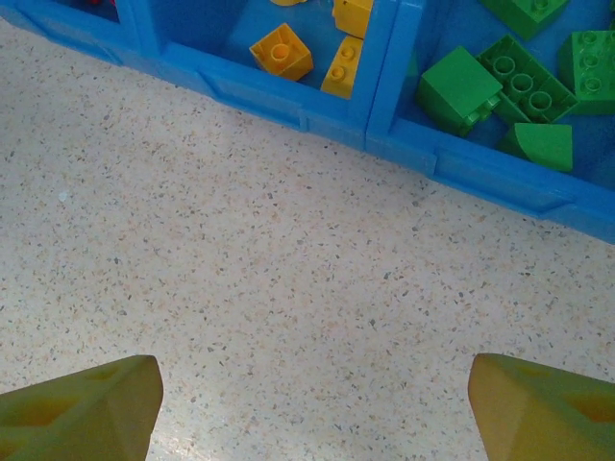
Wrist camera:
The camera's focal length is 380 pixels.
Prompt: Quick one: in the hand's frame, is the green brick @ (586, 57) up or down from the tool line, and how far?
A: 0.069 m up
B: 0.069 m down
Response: A

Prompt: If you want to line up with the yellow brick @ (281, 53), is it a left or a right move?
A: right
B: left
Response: B

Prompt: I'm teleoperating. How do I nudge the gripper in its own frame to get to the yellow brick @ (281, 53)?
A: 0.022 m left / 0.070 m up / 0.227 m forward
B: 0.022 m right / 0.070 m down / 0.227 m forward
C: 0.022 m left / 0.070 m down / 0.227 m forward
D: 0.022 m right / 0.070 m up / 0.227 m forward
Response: A

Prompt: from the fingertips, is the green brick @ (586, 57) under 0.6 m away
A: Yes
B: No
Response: A

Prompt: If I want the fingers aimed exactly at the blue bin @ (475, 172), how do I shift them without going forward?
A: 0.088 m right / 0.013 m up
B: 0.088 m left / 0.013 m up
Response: A

